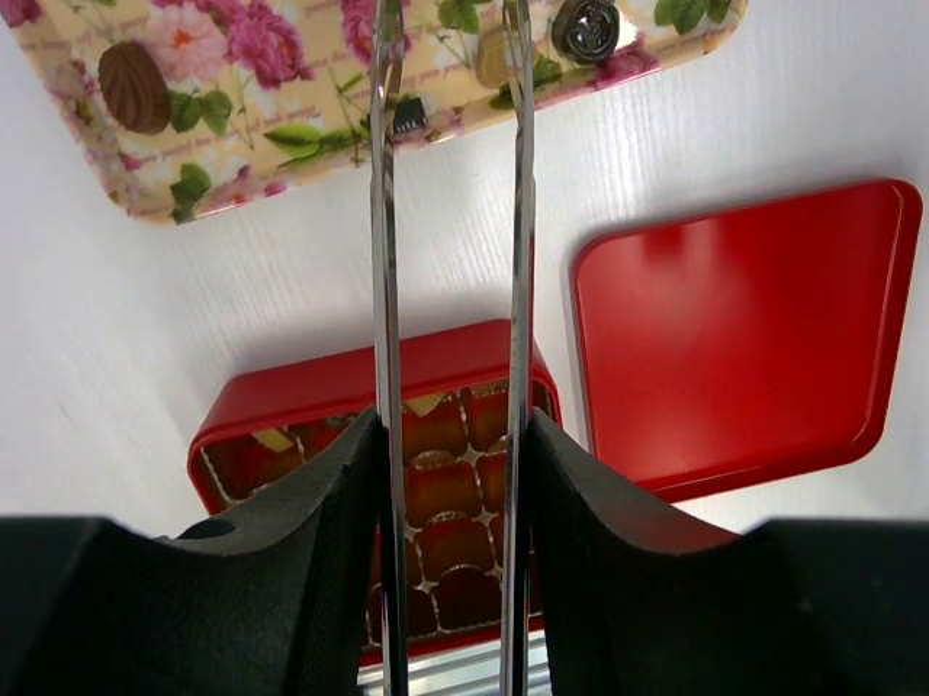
### Should the camera swing left or right to bring the red box near (272, 419) toward the centre of the view?
Left

### If the camera panned right, would the red lid's distance from the centre of the view grow?
No

### Pushing the red lid rightward: does that bring it nearer the image centre?
No

